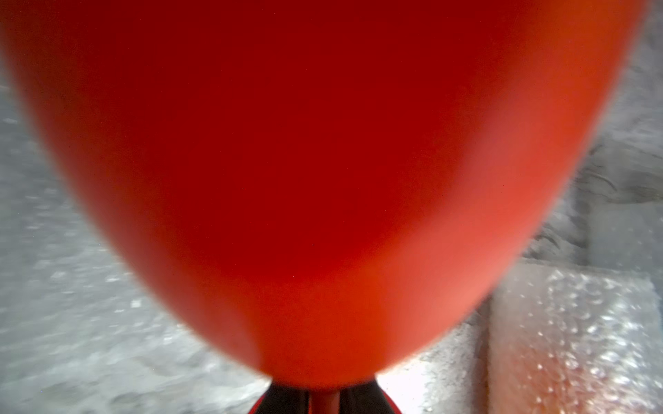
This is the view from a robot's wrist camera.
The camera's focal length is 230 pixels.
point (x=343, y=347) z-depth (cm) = 7.3
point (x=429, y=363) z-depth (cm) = 19.2
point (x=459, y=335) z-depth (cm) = 19.9
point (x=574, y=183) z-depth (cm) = 23.3
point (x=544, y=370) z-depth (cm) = 14.8
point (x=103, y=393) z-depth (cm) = 14.7
